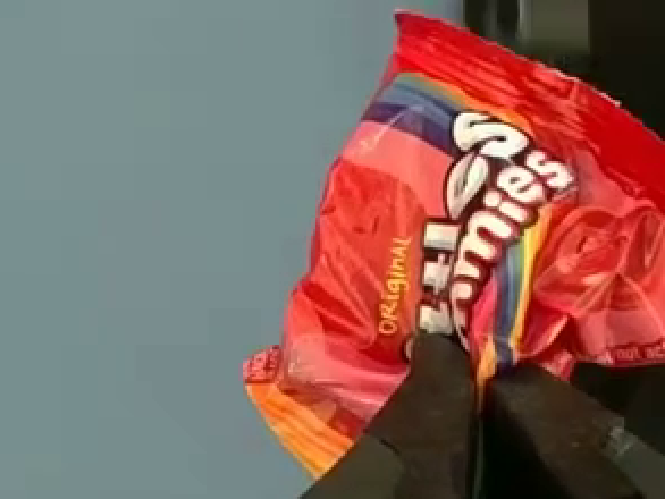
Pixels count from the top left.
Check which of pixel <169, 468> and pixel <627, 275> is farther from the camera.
Pixel <169, 468>

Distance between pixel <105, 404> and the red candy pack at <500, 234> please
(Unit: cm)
18.8 cm

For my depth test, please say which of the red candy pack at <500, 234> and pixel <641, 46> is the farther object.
Pixel <641, 46>

